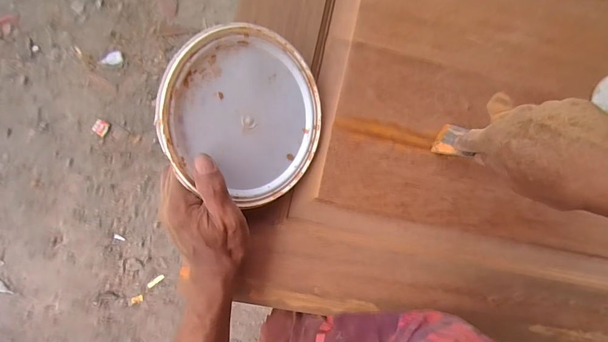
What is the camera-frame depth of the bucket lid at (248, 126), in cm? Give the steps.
Edges: (239, 22), (240, 208)
Physical size across the line of sight ≈ 18.9 cm
Size in pixels = √((240 − 239)² + (208 − 22)²) = 186 px
Focal length ≈ 350 px
Distance = focal length × physical size ÷ size in pixels = 350 × 18.9 ÷ 186 = 35.6 cm
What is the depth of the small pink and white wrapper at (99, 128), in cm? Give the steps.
Edges: (106, 121), (97, 134)
Physical size across the line of sight ≈ 5.3 cm
Size in pixels = √((106 − 97)² + (134 − 121)²) = 16 px
Distance = focal length × physical size ÷ size in pixels = 350 × 5.3 ÷ 16 = 115.9 cm
